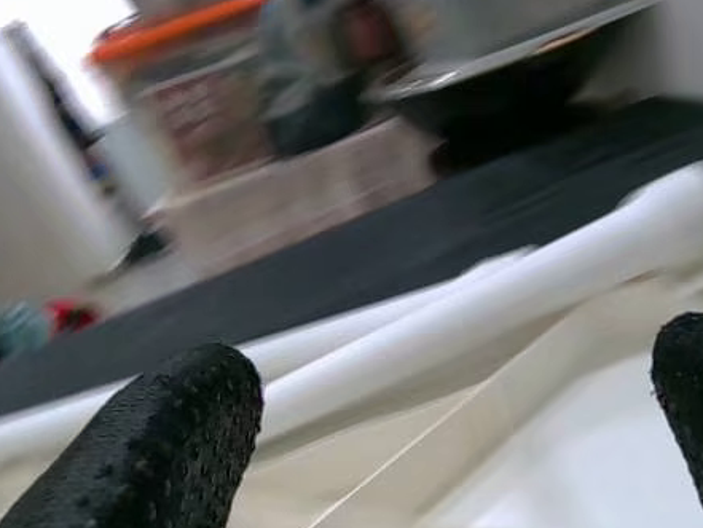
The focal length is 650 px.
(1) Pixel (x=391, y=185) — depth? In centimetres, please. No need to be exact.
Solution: It's about 93 cm away.
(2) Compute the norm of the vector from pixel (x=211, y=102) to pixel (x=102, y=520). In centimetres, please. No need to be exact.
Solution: About 91 cm.
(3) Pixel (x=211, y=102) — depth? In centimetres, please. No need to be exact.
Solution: About 92 cm from the camera.
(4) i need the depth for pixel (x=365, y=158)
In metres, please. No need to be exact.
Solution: About 0.92 m.
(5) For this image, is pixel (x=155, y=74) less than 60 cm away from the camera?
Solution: Nope
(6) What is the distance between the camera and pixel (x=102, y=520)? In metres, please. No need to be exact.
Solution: Pixel (x=102, y=520) sits about 0.06 m away.
